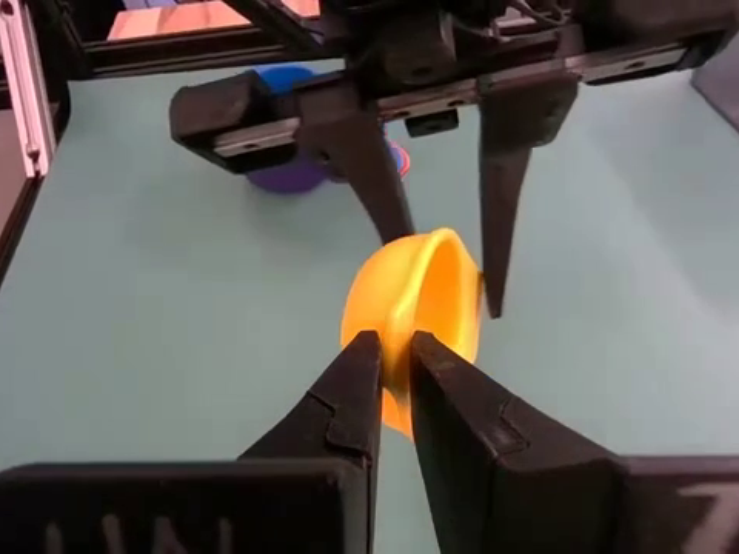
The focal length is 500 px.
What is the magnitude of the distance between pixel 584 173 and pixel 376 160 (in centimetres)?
25.1

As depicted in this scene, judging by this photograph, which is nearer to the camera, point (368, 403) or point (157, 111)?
point (368, 403)

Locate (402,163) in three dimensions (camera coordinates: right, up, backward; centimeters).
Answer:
(2.5, 8.5, -37.8)

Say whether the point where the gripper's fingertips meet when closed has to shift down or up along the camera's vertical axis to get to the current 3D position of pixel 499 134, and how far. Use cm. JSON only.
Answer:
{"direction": "up", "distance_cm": 6.6}

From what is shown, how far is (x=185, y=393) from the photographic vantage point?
27.2cm

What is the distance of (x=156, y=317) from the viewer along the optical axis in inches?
11.97

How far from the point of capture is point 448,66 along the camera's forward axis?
0.548 feet

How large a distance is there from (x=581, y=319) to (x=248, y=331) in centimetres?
19.4

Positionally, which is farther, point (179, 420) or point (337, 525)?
point (179, 420)

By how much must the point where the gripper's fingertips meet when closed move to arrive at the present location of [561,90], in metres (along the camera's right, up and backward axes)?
(0.054, 0.078, -0.052)

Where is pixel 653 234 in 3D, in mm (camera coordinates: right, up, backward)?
(185, 28, -328)

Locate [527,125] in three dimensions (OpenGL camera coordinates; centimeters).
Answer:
(5.3, 5.1, -16.8)

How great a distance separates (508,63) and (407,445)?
0.178 metres

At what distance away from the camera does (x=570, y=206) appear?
347 mm

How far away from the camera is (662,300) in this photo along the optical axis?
0.296m

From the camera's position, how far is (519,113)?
0.166m

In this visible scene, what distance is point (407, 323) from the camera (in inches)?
4.39

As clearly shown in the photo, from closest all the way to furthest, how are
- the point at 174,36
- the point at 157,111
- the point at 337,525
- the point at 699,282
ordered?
1. the point at 337,525
2. the point at 699,282
3. the point at 157,111
4. the point at 174,36

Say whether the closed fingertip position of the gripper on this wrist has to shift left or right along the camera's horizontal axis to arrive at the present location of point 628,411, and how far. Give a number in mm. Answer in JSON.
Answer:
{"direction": "right", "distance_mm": 124}

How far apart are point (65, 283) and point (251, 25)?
310 millimetres

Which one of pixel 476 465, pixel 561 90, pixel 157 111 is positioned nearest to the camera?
pixel 476 465

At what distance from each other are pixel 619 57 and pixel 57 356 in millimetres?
318

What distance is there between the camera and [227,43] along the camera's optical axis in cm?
48.1

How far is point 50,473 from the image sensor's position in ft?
0.115

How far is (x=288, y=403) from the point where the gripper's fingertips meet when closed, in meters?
0.172

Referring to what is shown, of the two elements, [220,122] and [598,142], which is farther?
[598,142]

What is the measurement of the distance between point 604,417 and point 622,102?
0.946 ft
